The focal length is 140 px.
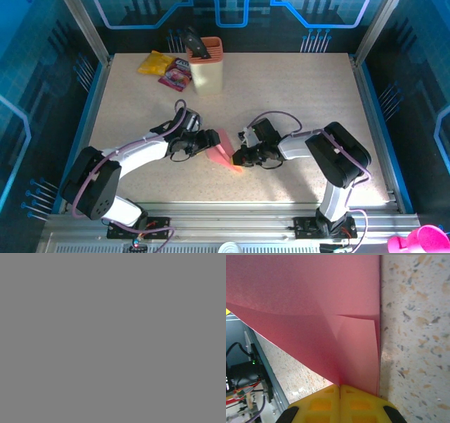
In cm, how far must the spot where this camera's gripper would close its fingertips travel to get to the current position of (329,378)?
1.1

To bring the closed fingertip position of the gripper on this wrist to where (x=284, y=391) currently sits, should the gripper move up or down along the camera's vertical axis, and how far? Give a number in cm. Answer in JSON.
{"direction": "down", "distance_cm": 5.5}

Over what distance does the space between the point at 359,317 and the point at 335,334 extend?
19 millimetres

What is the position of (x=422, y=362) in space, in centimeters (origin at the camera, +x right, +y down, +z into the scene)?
(3.3, 0.9, 5.4)

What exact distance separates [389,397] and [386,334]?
0.105 feet

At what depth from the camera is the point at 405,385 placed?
61 millimetres

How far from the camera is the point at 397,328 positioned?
0.196ft

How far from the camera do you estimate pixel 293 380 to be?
18.8 cm

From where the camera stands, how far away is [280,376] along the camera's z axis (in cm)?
24.0

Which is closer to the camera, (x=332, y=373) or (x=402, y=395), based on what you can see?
(x=402, y=395)

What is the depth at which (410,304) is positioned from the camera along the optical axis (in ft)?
0.175

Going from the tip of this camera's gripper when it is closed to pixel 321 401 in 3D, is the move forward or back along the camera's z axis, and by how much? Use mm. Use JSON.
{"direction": "back", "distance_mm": 21}

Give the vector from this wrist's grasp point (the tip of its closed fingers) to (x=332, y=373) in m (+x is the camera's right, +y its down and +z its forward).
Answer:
(-0.005, -0.012, 0.000)

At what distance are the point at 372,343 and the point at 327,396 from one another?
0.037 m

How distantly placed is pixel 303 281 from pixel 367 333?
0.049 metres

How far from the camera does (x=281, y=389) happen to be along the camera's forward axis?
26.5 centimetres

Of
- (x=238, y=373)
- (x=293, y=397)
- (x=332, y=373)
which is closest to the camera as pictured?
(x=332, y=373)

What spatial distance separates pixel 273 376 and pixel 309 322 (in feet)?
0.837

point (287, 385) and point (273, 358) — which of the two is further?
point (273, 358)

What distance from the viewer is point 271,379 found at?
31.1cm

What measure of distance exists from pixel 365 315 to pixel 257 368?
38.9 centimetres

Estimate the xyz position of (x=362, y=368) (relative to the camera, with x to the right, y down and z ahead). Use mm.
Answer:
(13, 15, 75)

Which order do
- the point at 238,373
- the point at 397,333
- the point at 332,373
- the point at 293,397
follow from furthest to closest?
the point at 238,373
the point at 293,397
the point at 332,373
the point at 397,333

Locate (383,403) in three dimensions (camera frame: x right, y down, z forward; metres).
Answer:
(0.022, 0.030, 0.066)

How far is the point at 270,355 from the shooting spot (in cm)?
27.1

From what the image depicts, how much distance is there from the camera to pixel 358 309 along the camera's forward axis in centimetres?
6.6
